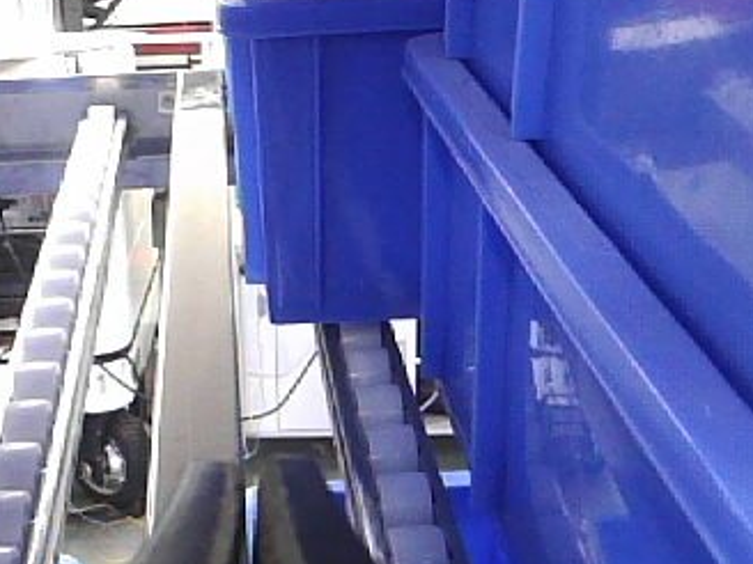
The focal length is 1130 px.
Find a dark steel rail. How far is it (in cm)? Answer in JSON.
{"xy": [196, 299], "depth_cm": 60.9}
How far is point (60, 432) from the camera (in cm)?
55.1
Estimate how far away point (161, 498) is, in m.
0.46
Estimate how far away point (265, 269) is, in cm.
59.2
